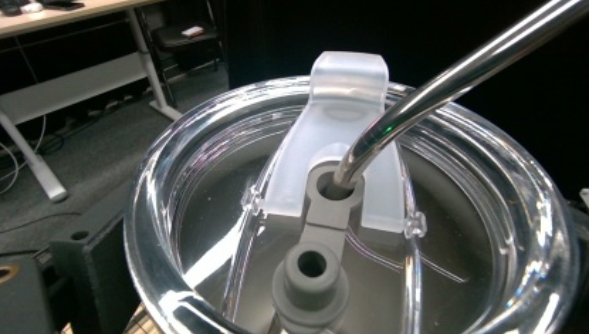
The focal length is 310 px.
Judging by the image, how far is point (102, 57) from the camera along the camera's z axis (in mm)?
1698

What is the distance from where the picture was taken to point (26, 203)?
1.404 meters

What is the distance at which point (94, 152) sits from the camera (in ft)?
5.584

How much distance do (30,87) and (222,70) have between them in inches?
52.69

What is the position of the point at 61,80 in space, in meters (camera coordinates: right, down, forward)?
(-1.210, -0.451, 1.575)

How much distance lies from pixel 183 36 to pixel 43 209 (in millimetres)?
1216

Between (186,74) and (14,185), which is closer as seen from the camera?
(14,185)

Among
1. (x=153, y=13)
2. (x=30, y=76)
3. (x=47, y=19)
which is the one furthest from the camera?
(x=153, y=13)

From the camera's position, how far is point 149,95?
2.221 meters

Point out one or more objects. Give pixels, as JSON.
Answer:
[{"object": "shiny metal straw", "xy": [447, 81]}, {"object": "clear lid", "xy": [178, 202]}]

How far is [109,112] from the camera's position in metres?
2.042

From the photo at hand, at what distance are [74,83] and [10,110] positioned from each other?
0.305 metres

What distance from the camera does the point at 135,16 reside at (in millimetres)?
1617

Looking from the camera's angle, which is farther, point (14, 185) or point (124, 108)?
point (124, 108)

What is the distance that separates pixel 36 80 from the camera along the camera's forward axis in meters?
1.519

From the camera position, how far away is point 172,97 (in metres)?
2.111

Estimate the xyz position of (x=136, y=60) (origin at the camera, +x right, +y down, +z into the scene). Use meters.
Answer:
(-0.936, -0.633, 1.808)

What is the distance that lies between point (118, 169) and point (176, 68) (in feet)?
3.848
